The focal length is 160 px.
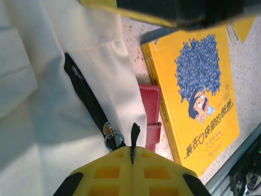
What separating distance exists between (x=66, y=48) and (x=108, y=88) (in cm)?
4.2

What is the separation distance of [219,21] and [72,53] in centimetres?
9.0

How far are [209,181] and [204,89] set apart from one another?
185 mm

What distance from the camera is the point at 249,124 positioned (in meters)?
0.35

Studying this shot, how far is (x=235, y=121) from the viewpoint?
0.28m

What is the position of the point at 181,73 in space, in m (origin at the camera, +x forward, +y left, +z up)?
(0.190, -0.062, 0.029)

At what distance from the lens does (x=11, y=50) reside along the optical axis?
3.38 inches

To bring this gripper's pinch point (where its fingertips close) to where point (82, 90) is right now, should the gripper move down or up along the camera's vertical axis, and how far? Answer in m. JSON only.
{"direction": "up", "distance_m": 0.040}

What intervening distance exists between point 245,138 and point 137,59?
0.34 metres

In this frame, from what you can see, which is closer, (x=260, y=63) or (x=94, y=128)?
(x=94, y=128)

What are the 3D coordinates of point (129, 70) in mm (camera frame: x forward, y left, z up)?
(136, 1, 23)

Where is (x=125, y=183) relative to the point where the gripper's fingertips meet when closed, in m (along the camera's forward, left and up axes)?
(-0.036, 0.003, 0.003)

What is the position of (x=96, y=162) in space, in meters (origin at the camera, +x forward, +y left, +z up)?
(0.072, 0.016, -0.029)

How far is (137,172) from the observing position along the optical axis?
0.211 ft

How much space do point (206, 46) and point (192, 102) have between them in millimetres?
75

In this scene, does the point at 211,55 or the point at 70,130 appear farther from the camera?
the point at 211,55

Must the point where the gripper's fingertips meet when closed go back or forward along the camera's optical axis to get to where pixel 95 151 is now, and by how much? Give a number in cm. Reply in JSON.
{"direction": "forward", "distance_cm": 3.9}

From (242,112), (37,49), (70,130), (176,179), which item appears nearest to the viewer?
(176,179)

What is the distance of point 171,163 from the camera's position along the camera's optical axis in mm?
71

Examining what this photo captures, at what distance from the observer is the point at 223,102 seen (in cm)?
24.7

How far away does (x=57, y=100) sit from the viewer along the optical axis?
112 mm

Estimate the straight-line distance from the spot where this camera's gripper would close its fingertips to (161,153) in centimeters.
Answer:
13.0

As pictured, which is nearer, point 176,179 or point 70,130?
point 176,179

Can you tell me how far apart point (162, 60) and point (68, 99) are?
106 mm

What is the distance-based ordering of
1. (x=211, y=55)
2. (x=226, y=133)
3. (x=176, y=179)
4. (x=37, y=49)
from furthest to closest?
(x=226, y=133) → (x=211, y=55) → (x=37, y=49) → (x=176, y=179)

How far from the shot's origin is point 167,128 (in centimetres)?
20.0

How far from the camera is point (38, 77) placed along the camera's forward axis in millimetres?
105
